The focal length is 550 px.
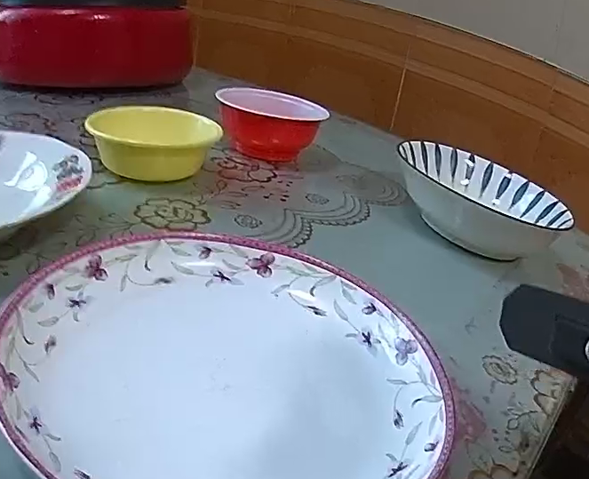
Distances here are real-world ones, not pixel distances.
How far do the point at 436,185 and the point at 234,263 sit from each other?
200mm

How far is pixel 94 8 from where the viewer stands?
2.195 feet

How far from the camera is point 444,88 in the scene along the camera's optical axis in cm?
140.7

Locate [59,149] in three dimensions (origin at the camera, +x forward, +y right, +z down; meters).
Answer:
(0.389, -0.175, -0.075)

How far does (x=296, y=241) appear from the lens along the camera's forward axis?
40.8cm

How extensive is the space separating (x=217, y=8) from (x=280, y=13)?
0.266m

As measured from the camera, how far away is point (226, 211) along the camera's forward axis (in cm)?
42.6

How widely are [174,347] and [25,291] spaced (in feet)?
0.255

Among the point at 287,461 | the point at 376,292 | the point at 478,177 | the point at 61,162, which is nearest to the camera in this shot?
the point at 287,461

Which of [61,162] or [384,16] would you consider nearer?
[61,162]

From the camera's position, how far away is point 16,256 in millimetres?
312

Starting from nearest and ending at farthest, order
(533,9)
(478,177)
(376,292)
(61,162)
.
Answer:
1. (376,292)
2. (61,162)
3. (478,177)
4. (533,9)

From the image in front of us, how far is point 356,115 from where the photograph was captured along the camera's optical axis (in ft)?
5.217

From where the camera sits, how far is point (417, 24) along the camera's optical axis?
55.12 inches

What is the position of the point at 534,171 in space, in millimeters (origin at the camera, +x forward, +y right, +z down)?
(1309, 619, -198)

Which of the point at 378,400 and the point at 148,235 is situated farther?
the point at 148,235

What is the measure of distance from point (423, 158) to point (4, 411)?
0.468 meters

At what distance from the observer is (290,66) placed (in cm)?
167.7

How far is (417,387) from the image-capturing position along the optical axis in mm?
254

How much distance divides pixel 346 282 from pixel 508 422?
0.400 ft

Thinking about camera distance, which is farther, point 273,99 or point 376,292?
point 273,99

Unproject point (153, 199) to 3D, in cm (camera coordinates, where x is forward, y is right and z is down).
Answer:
(42.2, -11.0, -3.3)

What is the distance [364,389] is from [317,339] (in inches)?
1.60
